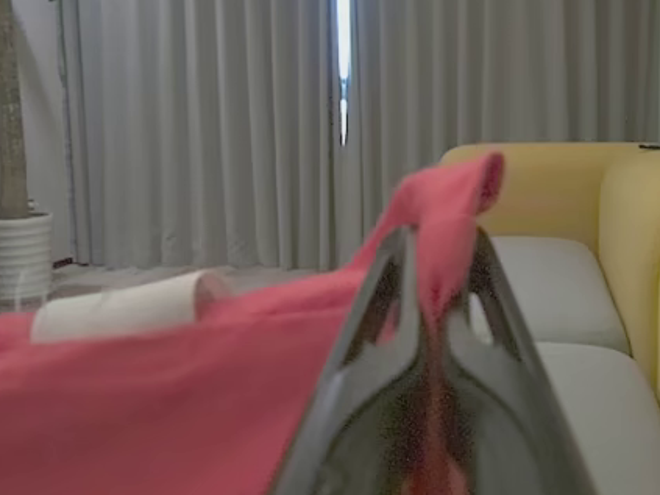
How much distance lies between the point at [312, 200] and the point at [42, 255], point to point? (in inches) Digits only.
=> 47.3
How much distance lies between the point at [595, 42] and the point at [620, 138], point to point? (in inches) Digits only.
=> 17.5
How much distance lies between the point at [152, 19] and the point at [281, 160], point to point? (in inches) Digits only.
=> 37.3
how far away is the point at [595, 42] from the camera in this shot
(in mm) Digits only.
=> 3279
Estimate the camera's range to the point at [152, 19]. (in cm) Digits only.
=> 384.7
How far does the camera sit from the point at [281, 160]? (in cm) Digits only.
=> 378.6
